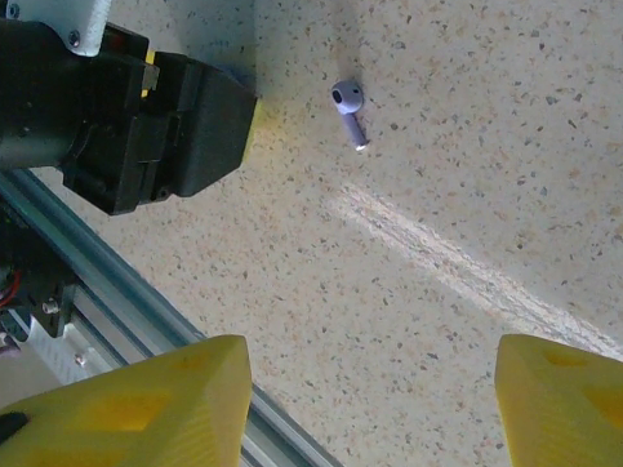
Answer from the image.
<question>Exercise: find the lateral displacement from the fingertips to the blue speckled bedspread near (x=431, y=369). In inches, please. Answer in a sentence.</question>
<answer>No blue speckled bedspread in view, so I can't say.</answer>
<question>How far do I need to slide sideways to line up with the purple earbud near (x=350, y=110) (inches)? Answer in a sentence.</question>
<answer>Measured sideways from the fingers, the position of the purple earbud near (x=350, y=110) is 0.3 inches left.</answer>
